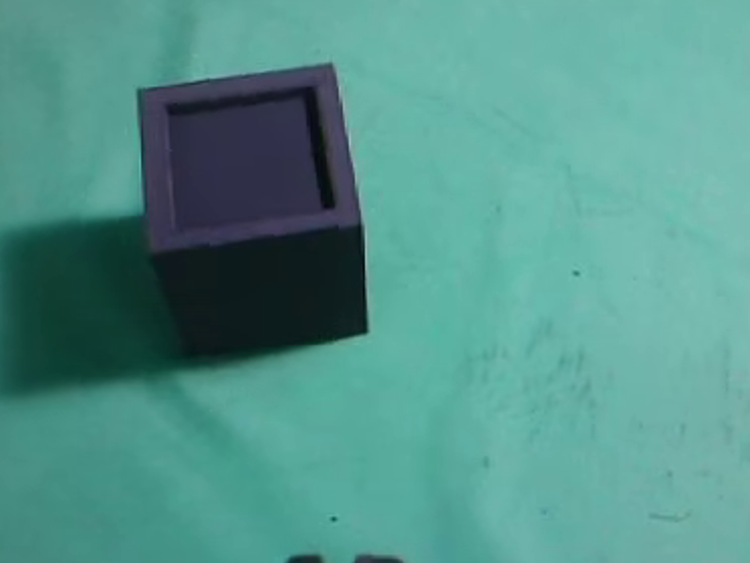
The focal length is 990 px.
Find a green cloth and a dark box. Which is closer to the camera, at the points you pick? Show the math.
Green cloth: pixel (662, 196), depth: about 45.9 cm
Dark box: pixel (253, 204), depth: about 37.6 cm
Compare the depths: 37.6 < 45.9
Closer to the camera: dark box
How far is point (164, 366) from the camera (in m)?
0.43
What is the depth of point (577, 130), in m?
0.48
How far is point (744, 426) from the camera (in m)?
0.40
